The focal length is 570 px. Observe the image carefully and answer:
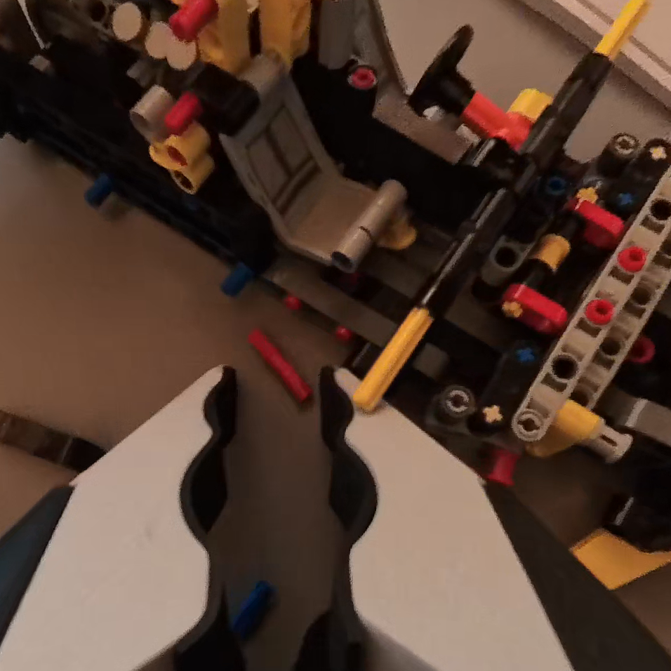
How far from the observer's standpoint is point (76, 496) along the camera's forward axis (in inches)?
3.38

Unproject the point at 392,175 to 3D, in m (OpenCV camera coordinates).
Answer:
(0.013, -0.037, 0.149)

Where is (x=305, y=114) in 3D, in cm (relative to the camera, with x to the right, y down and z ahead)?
(-0.8, -5.1, 14.6)

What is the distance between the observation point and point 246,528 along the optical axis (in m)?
0.139

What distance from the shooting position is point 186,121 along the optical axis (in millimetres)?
125

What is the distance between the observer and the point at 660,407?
13.0 cm

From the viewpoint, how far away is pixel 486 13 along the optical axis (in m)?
0.204

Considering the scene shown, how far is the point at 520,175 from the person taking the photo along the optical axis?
131mm

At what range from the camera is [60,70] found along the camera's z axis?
163 mm

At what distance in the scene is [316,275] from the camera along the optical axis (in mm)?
154

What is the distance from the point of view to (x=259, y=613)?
0.421 feet
